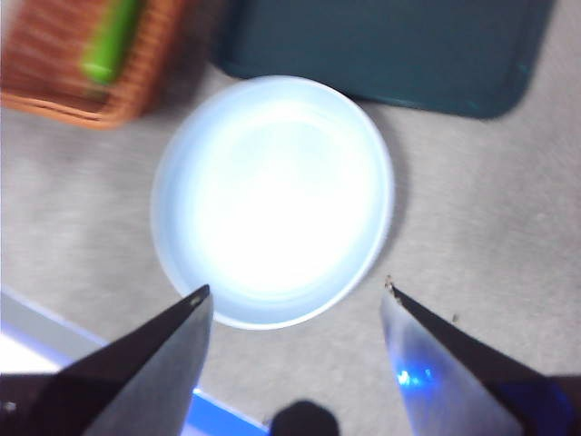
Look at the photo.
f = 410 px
<question>If someone accidentally deleted half the image and the part of the tray seen at <390, 50> survived, which half went, right or left?</question>
<answer>Left.</answer>
<question>With the gripper at the image centre, which of its sides is less likely to bump the tray seen at <390, 50>, right or left?</question>
<answer>Left.</answer>
